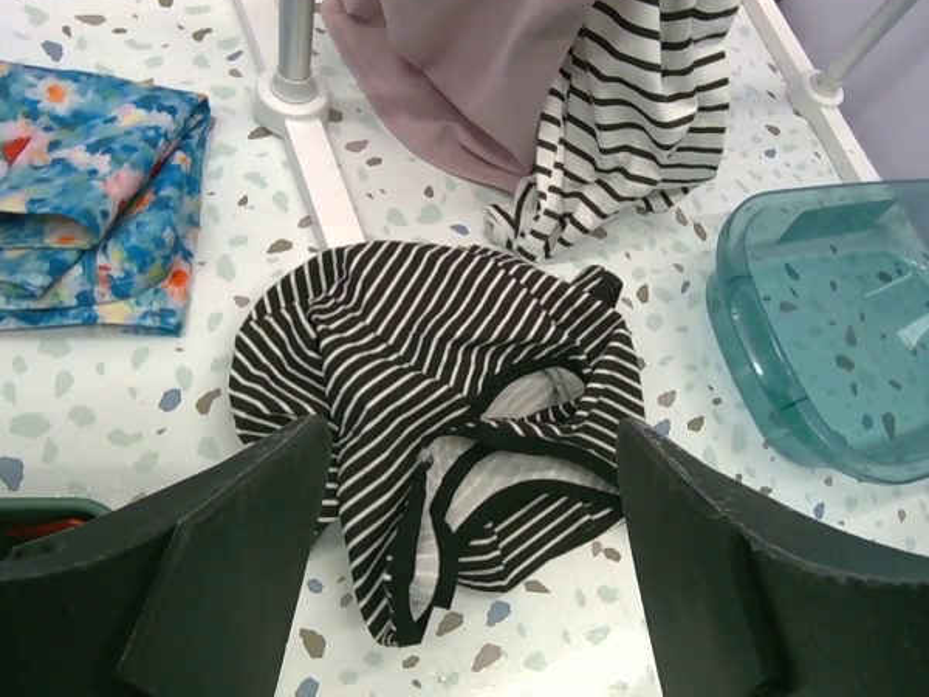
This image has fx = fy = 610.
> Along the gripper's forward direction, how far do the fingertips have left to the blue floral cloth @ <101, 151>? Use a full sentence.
For the fingertips to be even with the blue floral cloth @ <101, 151>, the arm must advance 263 mm.
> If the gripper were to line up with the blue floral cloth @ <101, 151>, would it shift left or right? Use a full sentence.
Relative to the end effector, the blue floral cloth @ <101, 151> falls on the left.
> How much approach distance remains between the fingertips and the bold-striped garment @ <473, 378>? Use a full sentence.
Moving straight along its axis, the tool tip reaches the level of the bold-striped garment @ <473, 378> after 148 mm.
